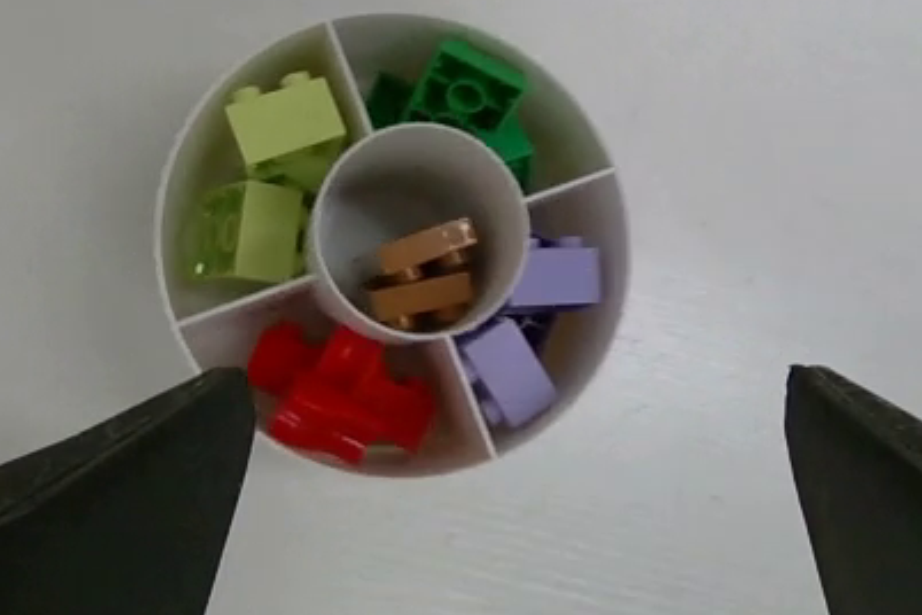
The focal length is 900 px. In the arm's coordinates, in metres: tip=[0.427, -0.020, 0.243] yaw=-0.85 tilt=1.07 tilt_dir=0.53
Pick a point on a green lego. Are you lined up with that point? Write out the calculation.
Green lego: at (244, 235)
Going straight down, the gripper lands at: (381, 405)
Offset right in the picture ≈ -0.045 m
Offset up in the picture ≈ 0.054 m
Picture right, in the arm's axes = (cos(yaw), sin(yaw)) = (cos(-0.85), sin(-0.85)) = (0.660, -0.751)
Picture up, in the arm's axes = (-sin(yaw), cos(yaw)) = (0.751, 0.660)
Move = offset right × picture right + offset up × picture up = -0.045 × (0.660, -0.751) + 0.054 × (0.751, 0.660) = (0.011, 0.069) m
Goal = tip + move = (0.427, -0.020) + (0.011, 0.069) = (0.438, 0.049) m
Length of the move = √(0.011² + 0.069²) = 0.070 m
Lined up (within 0.02 m)? 0.070 ≥ 0.02, so no
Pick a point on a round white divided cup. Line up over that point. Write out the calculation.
Round white divided cup: at (411, 177)
Going straight down, the gripper lands at: (381, 405)
Offset right in the picture ≈ 0.006 m
Offset up in the picture ≈ 0.073 m
Picture right, in the arm's axes = (cos(yaw), sin(yaw)) = (cos(-0.85), sin(-0.85)) = (0.660, -0.751)
Picture up, in the arm's axes = (-sin(yaw), cos(yaw)) = (0.751, 0.660)
Move = offset right × picture right + offset up × picture up = 0.006 × (0.660, -0.751) + 0.073 × (0.751, 0.660) = (0.059, 0.044) m
Goal = tip + move = (0.427, -0.020) + (0.059, 0.044) = (0.486, 0.024) m
Length of the move = √(0.059² + 0.044²) = 0.074 m
Lined up already (within 0.02 m)? 0.074 ≥ 0.02, so no
